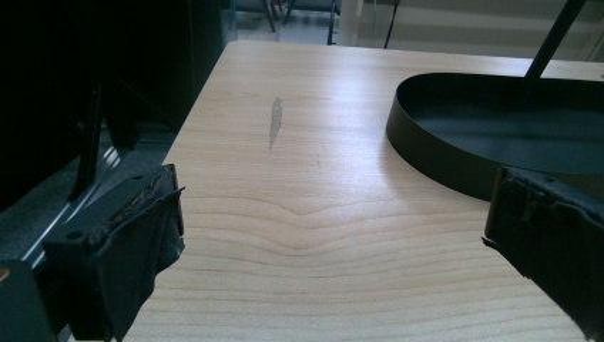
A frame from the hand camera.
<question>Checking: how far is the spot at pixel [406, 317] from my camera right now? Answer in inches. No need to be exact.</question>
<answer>It's about 5 in away.</answer>
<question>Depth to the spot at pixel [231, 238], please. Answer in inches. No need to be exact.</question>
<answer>6 in.</answer>
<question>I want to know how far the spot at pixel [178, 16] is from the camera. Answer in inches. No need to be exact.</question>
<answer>Looks like 38 in.</answer>
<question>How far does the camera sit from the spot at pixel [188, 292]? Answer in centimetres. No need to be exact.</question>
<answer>It's roughly 14 cm from the lens.</answer>
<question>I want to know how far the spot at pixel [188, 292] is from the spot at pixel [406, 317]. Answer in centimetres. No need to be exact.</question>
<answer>It's about 10 cm.</answer>
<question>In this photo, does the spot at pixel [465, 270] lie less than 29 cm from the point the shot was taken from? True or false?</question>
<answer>True</answer>
